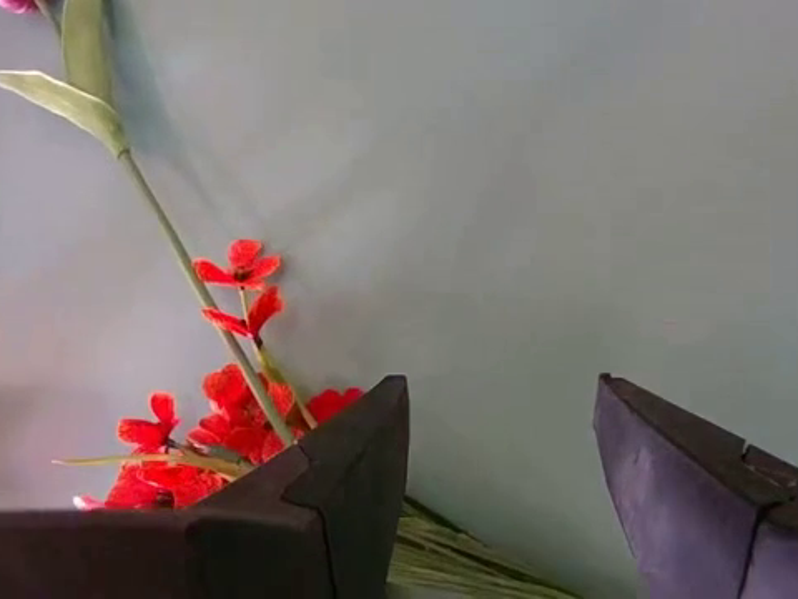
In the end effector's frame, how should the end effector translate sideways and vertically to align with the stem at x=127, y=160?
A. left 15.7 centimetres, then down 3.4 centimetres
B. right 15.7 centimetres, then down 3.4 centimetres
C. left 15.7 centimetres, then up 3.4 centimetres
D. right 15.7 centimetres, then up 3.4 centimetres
C
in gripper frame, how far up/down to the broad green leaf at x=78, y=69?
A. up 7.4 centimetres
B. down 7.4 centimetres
A
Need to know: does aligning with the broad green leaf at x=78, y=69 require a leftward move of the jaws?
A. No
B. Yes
B
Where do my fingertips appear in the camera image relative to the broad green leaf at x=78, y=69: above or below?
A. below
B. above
A
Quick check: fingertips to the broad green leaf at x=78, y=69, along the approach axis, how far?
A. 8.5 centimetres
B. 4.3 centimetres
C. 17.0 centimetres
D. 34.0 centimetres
C
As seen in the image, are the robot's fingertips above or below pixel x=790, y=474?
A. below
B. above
B
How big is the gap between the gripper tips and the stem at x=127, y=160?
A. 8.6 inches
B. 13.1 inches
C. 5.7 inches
A
